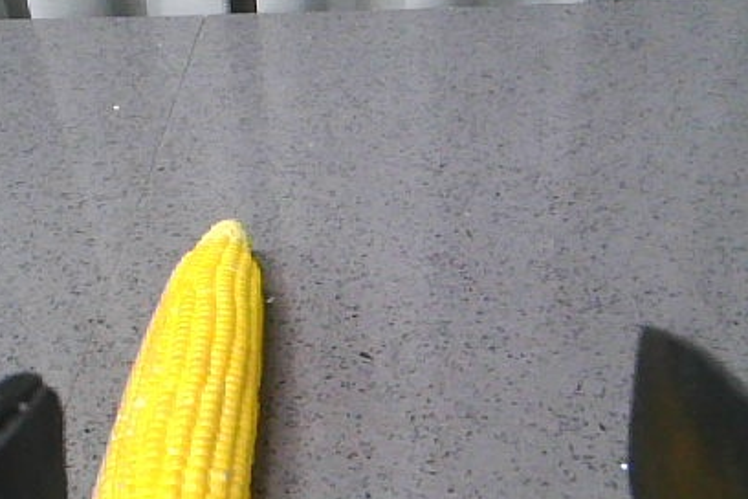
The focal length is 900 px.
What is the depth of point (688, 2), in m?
0.666
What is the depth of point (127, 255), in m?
0.452
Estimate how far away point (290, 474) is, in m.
0.342
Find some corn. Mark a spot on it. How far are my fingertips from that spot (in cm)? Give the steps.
Where the fingertips would meet: at (358, 432), depth ≈ 11.7 cm
Corn: at (189, 410), depth ≈ 30.9 cm
Forward = object depth - fingertip depth = 30.9 - 11.7 = 19.2 cm
Right of the fingertips ≈ -5.3 cm
Down from the fingertips ≈ 4.5 cm
Straight-line distance = sqrt(forward^2 + right^2 + down^2) = sqrt(19.2^2 + (-5.3)^2 + 4.5^2) = 20.4 cm
